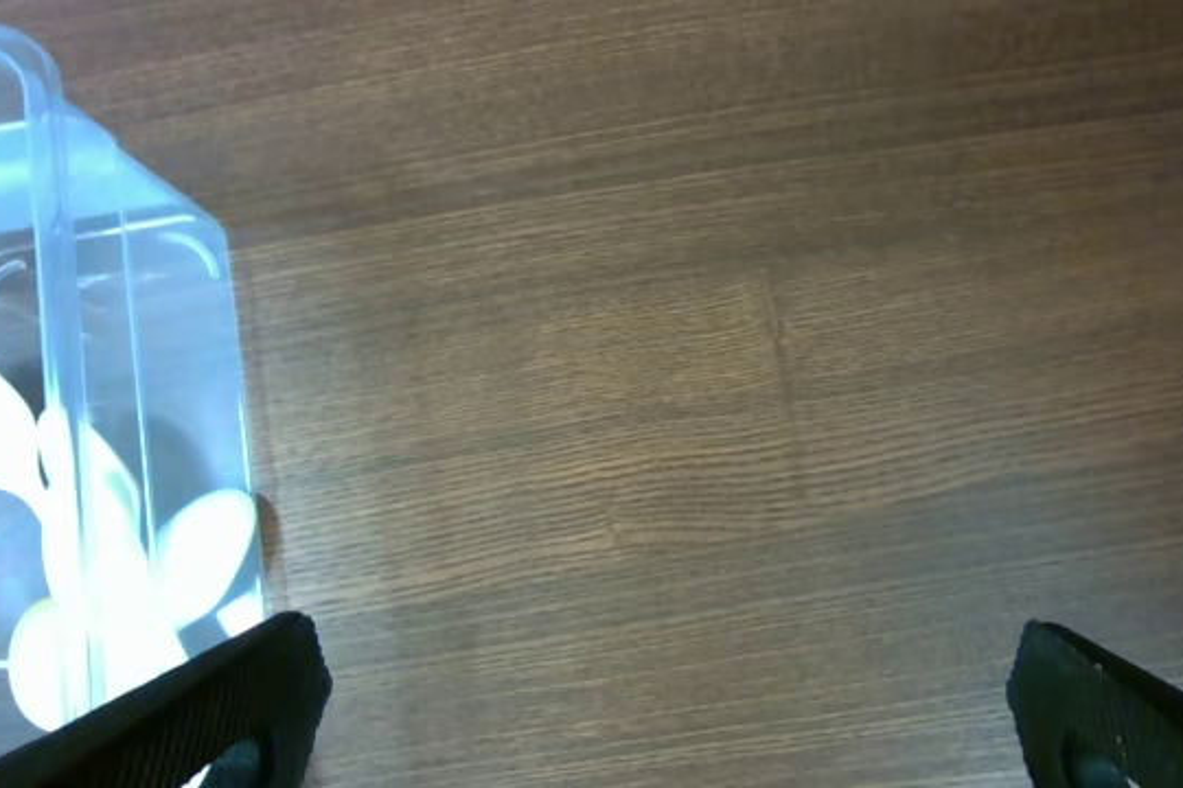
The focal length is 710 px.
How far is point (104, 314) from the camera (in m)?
0.280
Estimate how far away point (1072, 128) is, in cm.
29.9
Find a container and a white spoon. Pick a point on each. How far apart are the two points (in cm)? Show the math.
Container: pixel (115, 535), depth ~ 24.2 cm
White spoon: pixel (207, 535), depth ~ 25.4 cm
Difference across the image ~ 2.5 cm
Depth difference = 25.4 - 24.2 = 1.2 cm
Total distance = sqrt(difference across the image**2 + depth difference**2) = sqrt(2.5**2 + 1.2**2) = 2.8 cm
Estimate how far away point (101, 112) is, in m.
0.297
